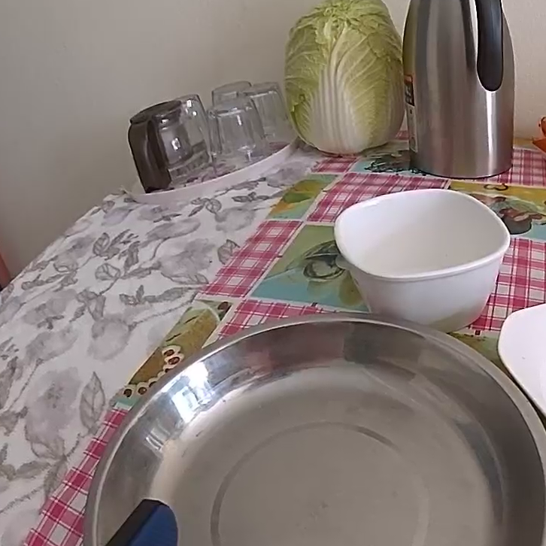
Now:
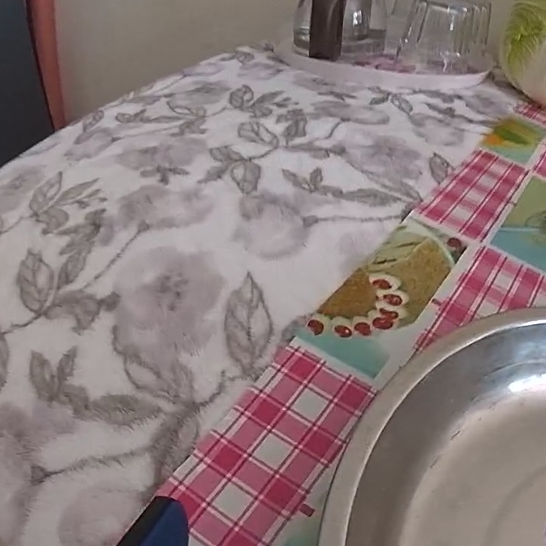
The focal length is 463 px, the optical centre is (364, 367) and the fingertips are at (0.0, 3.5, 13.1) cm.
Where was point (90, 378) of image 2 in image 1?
[14, 458]
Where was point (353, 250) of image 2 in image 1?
[155, 336]
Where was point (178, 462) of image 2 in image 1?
[55, 489]
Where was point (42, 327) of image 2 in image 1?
out of view
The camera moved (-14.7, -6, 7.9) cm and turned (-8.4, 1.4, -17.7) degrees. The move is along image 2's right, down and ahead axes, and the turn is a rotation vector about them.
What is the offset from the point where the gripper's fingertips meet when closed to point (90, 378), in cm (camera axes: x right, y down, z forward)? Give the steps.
Match in image 1: (14, 458)
Lens distortion: too large to triangulate
Estimated depth ≈ 18.6 cm
Right of the camera ≈ -12.6 cm
Down from the camera ≈ 0.5 cm
Offset = (right, down, depth) − fingertips = (-12.6, 0.5, 18.6) − (0.0, 3.5, 13.1) = (-12.6, -3.0, 5.5) cm
Is that point where the fingertips would close? no
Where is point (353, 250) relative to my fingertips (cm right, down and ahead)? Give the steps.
Match in image 1: (155, 336)
Lens distortion: too large to triangulate
Estimated depth ≈ 25.1 cm
Right of the camera ≈ -0.6 cm
Down from the camera ≈ -6.5 cm
Offset = (right, down, depth) − fingertips = (-0.6, -6.5, 25.1) − (0.0, 3.5, 13.1) = (-0.6, -10.0, 12.0) cm
Is that point where the fingertips would close? no
